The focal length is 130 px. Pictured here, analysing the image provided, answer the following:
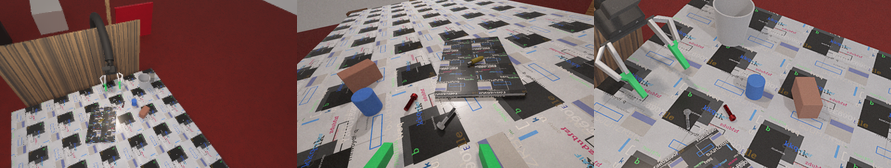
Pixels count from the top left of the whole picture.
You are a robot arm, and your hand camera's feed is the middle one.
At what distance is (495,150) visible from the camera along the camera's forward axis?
163 mm

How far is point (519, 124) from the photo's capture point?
0.18 m

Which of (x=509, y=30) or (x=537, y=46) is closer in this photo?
(x=537, y=46)

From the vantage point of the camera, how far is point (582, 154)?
5.87 inches

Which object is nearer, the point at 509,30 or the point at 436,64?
the point at 436,64

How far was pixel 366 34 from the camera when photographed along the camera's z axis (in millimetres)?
594

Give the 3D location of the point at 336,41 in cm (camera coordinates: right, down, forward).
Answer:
(-47.4, -18.3, 56.5)

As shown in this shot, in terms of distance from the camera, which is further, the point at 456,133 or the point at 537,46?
the point at 537,46

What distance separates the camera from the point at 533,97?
0.710ft

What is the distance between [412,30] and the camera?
55.3 centimetres

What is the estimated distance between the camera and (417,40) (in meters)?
0.47

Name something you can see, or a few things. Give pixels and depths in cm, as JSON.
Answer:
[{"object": "book", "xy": [479, 74], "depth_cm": 26.4}, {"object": "block", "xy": [360, 75], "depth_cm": 27.6}, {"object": "bolt", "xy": [441, 124], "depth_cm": 18.7}, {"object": "cylinder", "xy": [367, 101], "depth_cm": 21.0}, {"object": "plug", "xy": [475, 60], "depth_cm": 28.8}]

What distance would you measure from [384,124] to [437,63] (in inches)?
7.41

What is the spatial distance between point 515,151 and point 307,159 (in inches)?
11.22

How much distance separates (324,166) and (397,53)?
1.007 feet

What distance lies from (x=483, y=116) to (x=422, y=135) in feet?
0.32

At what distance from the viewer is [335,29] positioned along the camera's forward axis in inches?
28.48

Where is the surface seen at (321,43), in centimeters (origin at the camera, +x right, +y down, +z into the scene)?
(-55.0, -18.1, 57.7)
